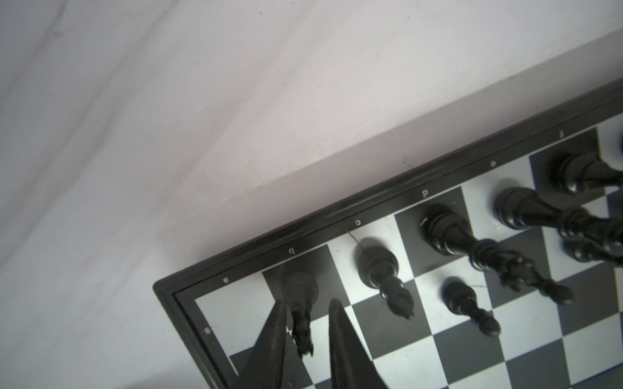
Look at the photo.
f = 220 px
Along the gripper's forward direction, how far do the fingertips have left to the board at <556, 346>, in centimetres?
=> 1.3 cm ahead.
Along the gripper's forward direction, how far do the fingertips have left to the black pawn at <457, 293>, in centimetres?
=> 1.5 cm ahead.
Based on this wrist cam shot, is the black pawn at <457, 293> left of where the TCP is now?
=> No
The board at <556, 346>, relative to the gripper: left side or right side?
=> Right, I think.
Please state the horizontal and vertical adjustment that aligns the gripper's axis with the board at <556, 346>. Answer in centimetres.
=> You'd move 14.7 cm right and 4.7 cm down.
